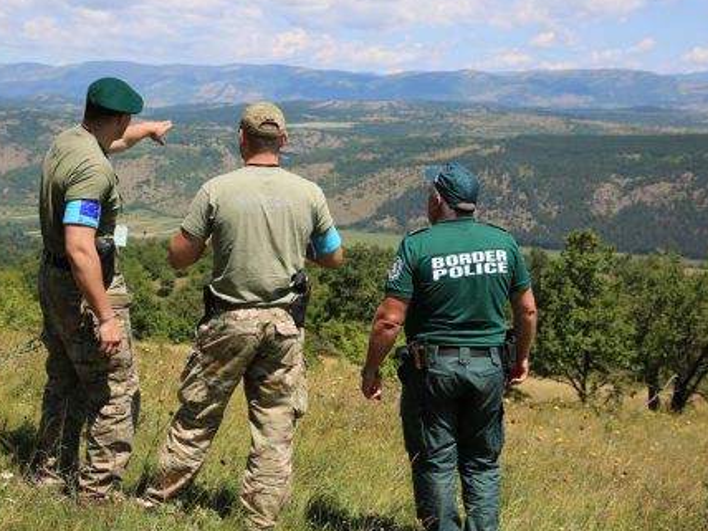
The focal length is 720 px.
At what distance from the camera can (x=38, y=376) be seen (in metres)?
6.30

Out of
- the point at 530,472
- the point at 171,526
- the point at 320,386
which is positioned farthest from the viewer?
the point at 320,386

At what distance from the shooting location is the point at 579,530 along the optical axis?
4.87 metres

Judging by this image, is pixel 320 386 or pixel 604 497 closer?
pixel 604 497

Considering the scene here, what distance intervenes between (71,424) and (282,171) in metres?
2.02

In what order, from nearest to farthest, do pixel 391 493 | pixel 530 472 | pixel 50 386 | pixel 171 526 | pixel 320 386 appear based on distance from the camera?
1. pixel 171 526
2. pixel 50 386
3. pixel 391 493
4. pixel 530 472
5. pixel 320 386

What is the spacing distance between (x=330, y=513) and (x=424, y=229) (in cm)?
189

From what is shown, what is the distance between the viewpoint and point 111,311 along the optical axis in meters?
3.79

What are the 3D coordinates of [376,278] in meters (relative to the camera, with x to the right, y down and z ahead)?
(1.91, 1.18, 64.72)

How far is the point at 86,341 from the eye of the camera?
3932mm

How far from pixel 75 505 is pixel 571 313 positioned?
104 ft

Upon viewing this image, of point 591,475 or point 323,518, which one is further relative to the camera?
point 591,475

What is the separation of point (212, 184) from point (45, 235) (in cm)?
106

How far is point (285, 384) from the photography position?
3988 mm

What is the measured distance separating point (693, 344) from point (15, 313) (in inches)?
1301

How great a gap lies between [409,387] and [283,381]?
2.37ft

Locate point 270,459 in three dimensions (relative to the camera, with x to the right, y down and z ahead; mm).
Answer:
(-464, 1071, 3945)

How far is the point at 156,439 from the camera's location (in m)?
5.00

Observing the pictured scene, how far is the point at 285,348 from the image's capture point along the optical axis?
3940mm

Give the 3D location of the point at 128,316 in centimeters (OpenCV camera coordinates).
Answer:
(-136, 31, 420)

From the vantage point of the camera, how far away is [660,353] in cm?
3492

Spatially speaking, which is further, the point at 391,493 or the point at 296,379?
the point at 391,493

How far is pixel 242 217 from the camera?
3.86 meters
